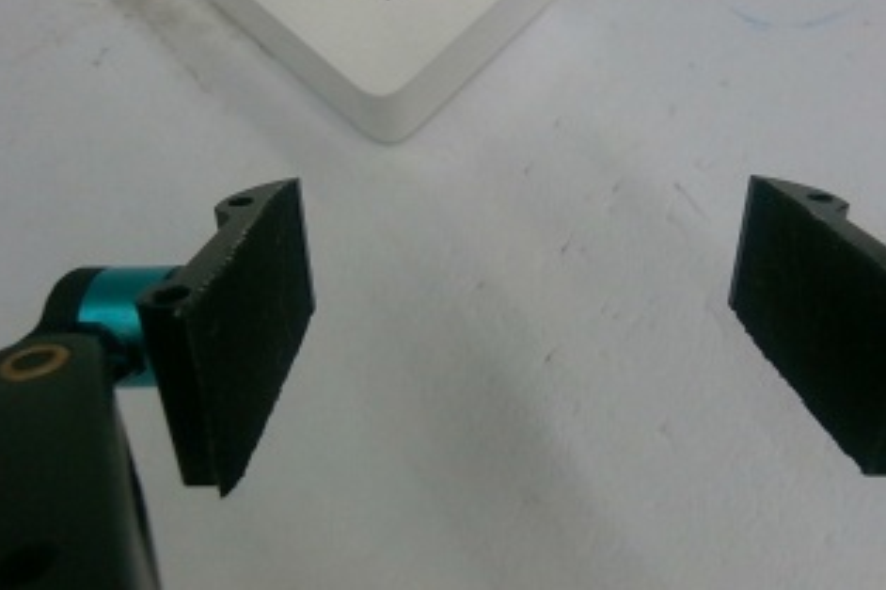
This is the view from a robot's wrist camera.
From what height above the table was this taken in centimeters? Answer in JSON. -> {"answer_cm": 17.8}
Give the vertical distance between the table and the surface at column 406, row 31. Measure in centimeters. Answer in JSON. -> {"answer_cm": 2.9}
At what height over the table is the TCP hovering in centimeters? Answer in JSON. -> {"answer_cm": 6.9}
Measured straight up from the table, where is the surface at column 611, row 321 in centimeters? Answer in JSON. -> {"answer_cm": 0.0}
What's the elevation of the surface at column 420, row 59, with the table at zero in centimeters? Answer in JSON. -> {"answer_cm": 3.0}
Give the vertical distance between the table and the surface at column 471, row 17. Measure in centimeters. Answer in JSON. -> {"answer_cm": 3.0}
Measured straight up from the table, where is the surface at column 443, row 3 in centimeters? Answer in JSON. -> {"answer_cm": 3.0}
